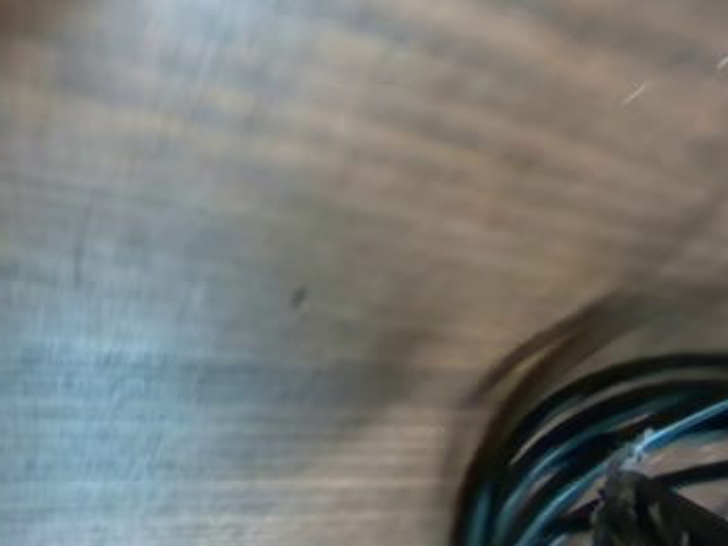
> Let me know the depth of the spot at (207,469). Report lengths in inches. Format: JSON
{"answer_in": 4.7}
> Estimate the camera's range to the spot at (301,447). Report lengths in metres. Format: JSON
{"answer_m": 0.127}
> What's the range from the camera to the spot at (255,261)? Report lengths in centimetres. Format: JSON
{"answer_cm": 10.2}
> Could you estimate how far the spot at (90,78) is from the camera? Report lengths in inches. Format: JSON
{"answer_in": 3.1}
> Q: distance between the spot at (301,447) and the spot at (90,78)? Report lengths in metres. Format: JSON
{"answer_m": 0.077}
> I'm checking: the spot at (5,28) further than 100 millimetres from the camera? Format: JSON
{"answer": false}
